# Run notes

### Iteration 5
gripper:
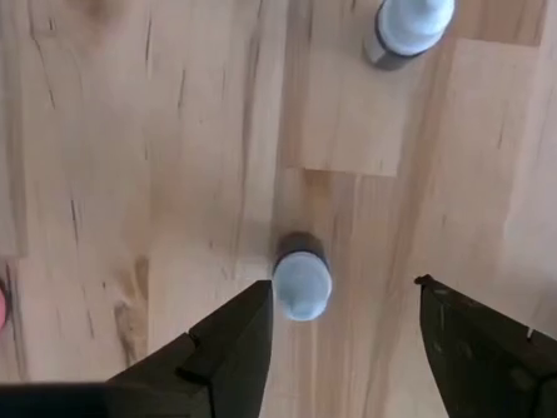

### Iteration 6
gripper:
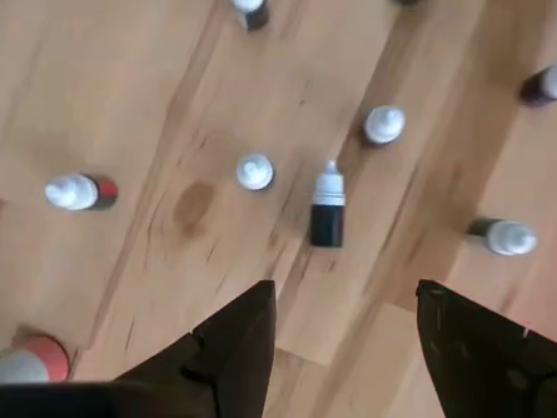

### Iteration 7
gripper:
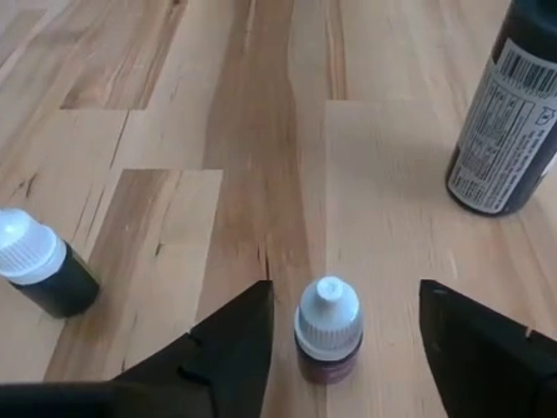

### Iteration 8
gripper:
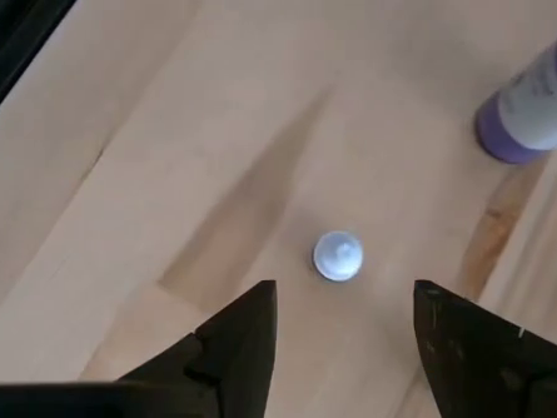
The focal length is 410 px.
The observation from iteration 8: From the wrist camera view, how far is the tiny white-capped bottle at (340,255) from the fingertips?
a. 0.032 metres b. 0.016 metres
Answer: a. 0.032 metres
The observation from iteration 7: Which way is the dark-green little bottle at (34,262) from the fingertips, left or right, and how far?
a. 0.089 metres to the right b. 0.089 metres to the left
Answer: b. 0.089 metres to the left
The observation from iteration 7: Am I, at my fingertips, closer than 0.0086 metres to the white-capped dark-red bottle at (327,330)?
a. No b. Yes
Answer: a. No
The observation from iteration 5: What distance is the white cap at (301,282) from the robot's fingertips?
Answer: 0.016 metres
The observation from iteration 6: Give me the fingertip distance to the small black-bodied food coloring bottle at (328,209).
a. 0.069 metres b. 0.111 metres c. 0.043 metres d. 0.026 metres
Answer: b. 0.111 metres
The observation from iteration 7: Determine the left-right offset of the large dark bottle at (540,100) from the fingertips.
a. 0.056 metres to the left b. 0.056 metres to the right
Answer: b. 0.056 metres to the right
